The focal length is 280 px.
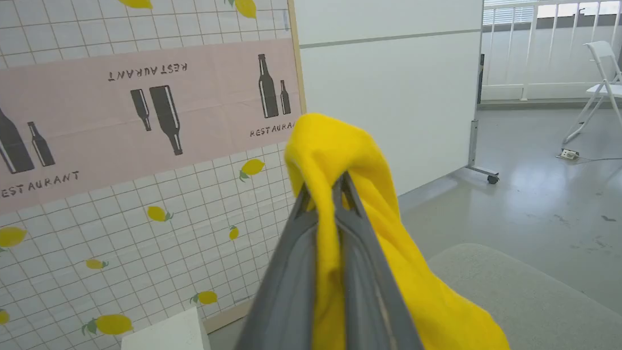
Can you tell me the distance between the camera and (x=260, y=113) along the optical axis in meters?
0.815

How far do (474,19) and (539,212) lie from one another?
1090 millimetres

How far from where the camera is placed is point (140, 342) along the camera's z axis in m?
0.824

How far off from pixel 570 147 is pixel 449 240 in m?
1.574

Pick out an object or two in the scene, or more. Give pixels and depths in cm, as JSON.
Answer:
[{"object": "folding chair", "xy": [614, 91], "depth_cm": 183.7}, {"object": "white partition", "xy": [386, 64], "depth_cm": 121.3}, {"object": "white box", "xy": [166, 342], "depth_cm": 81.7}]

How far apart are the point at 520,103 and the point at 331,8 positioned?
3.091m

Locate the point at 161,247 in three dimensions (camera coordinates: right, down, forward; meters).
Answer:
(-0.428, 0.205, 0.804)

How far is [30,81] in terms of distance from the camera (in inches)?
21.43

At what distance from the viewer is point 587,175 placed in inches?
64.98

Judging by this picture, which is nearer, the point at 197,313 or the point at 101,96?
the point at 101,96

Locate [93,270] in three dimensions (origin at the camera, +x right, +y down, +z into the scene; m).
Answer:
(-0.573, 0.251, 0.734)

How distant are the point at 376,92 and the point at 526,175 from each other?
4.198 feet

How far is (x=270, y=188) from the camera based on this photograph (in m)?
0.914

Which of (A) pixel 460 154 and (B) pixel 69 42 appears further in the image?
(A) pixel 460 154

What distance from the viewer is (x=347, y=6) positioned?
102.4 centimetres

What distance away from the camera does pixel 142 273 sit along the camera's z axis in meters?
0.803

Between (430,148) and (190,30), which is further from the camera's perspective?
(430,148)

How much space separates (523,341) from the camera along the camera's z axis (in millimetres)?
486
